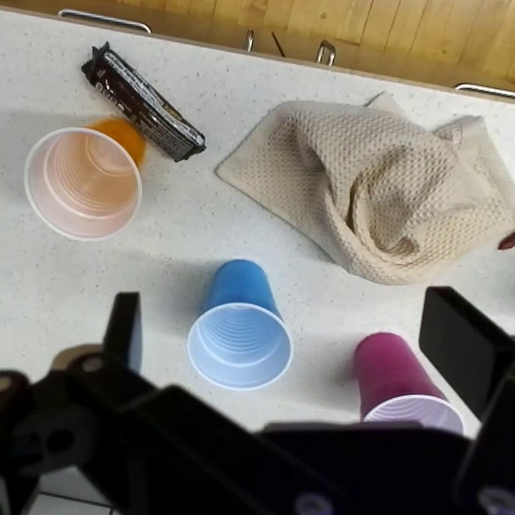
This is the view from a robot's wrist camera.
1. To drag the brown foil-wrapped snack bar across to the purple cup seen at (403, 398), does it go up or down in the image?
down
2. From the camera's view, to reach the purple cup, which way must the brown foil-wrapped snack bar travel horizontally?
right
3. Is the brown foil-wrapped snack bar wider than a width of 20 mm? (Y/N)
Y
